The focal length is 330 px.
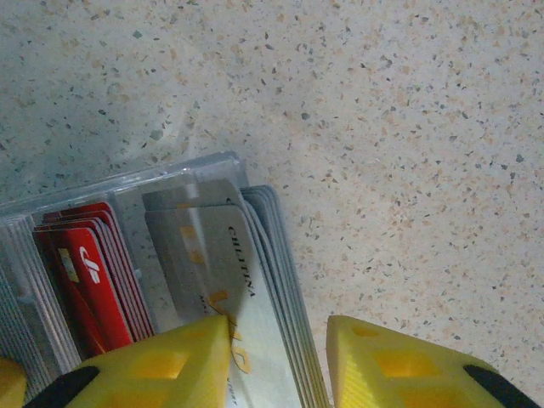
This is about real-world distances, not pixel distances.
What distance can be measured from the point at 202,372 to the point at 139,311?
0.103 feet

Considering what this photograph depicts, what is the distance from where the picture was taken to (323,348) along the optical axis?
161 millimetres

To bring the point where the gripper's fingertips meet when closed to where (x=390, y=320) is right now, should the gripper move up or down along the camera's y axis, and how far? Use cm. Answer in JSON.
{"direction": "down", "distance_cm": 2.1}

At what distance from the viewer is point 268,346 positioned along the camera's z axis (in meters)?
0.08

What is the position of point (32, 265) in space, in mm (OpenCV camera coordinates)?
(-68, 16, 93)

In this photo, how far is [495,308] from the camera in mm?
174

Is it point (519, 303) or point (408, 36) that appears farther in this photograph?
point (519, 303)

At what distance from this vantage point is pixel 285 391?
85 mm

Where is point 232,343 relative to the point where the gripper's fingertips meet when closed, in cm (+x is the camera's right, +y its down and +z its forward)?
(-1.3, 0.4, 0.1)

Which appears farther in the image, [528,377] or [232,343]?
[528,377]

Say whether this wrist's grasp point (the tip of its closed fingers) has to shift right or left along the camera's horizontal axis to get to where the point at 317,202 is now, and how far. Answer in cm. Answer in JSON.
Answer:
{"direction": "right", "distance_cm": 1.9}

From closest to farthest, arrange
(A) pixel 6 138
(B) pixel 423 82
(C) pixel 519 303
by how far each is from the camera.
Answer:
(A) pixel 6 138
(B) pixel 423 82
(C) pixel 519 303

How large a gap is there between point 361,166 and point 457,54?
0.07 m

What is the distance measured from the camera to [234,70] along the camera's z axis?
5.40 inches

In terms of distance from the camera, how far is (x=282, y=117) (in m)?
0.14

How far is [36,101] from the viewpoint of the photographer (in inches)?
5.03

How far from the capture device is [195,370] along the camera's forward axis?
0.206 feet

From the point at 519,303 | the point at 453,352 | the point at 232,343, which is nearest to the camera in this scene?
the point at 453,352

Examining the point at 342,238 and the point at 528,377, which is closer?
the point at 342,238

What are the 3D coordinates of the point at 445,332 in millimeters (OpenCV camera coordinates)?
(89, 65, 171)

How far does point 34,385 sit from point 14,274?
0.105 feet

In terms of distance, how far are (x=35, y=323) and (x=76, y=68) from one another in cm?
9.4

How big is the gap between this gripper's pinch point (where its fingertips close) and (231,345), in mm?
14

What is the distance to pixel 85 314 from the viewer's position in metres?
0.10

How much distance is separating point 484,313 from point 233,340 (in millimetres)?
147

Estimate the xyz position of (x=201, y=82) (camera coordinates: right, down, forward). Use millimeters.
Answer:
(-29, -51, 136)

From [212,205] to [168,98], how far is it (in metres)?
0.08
